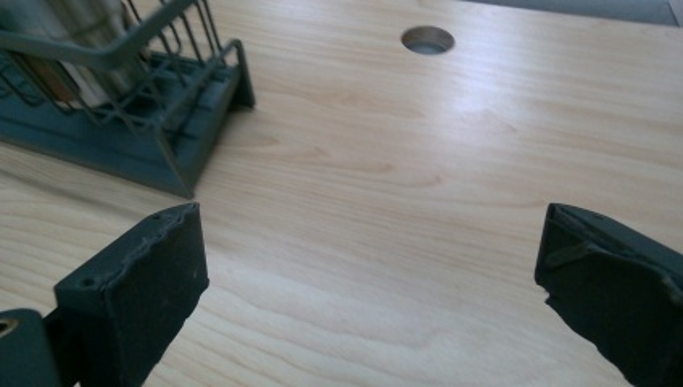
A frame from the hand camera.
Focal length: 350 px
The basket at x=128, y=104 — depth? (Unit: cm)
roughly 22.2 centimeters

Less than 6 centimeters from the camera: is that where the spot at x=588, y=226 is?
no

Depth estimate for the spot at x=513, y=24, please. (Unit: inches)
roughly 13.2 inches

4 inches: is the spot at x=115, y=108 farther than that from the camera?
yes

